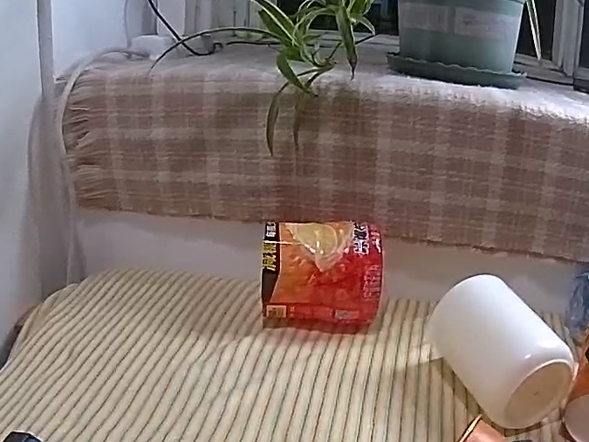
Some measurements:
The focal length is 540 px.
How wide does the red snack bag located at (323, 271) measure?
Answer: 9.2 cm
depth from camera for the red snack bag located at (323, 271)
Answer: 40.9 cm
